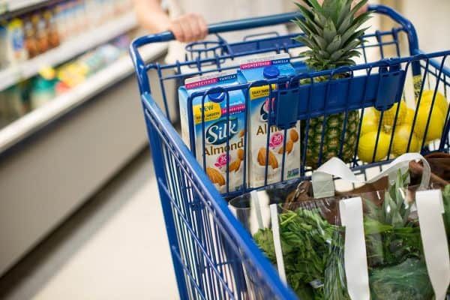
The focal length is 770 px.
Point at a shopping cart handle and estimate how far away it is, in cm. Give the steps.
Pixel: (251, 25)
Opposite edges: (130, 49), (404, 18)
Size in the image = √((404 - 130)² + (49 - 18)²) = 276 px
Physical size ≈ 56.9 cm
Depth = focal length · physical size / size in the image = 770 · 56.9 / 276 = 158.7 cm
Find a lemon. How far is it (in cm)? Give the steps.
Pixel: (433, 124)
Opposite edges: (428, 103), (430, 140)
Size in the image = √((430 - 428)² + (140 - 103)²) = 37 px
Physical size ≈ 6.8 cm
Depth = focal length · physical size / size in the image = 770 · 6.8 / 37 = 141.5 cm
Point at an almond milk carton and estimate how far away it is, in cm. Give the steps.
Pixel: (261, 124)
Opposite edges: (262, 56), (274, 182)
Size in the image = √((274 - 262)² + (182 - 56)²) = 127 px
Physical size ≈ 22.2 cm
Depth = focal length · physical size / size in the image = 770 · 22.2 / 127 = 134.6 cm
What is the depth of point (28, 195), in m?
2.211
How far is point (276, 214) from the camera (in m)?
1.242
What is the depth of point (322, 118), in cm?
137.3
